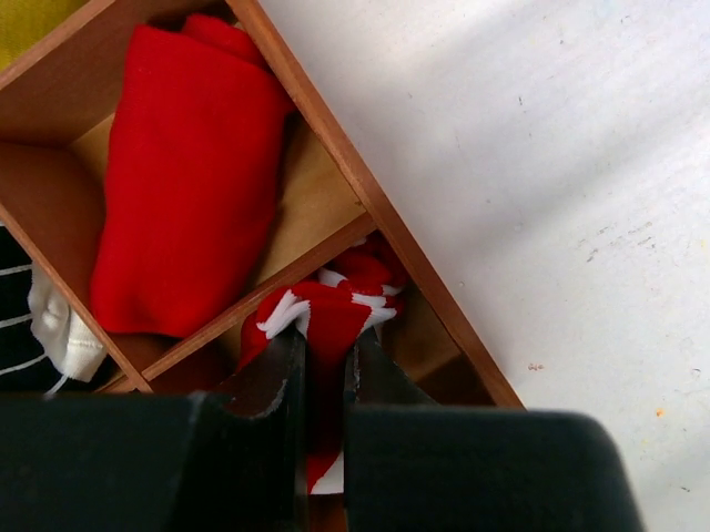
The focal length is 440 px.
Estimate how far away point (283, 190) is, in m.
0.157
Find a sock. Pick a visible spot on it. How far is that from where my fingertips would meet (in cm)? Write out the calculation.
Where the fingertips would meet: at (336, 320), depth ≈ 14.9 cm
Sock: at (203, 110), depth ≈ 11.2 cm
Forward = object depth - fingertip depth = 11.2 - 14.9 = -3.7 cm
Right of the fingertips ≈ -3.3 cm
Down from the fingertips ≈ -5.9 cm
Distance = √(forward² + right² + down²) = √((-3.7)² + (-3.3)² + (-5.9)²) = 7.7 cm
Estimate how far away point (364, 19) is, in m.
0.150
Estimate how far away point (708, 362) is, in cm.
17.1
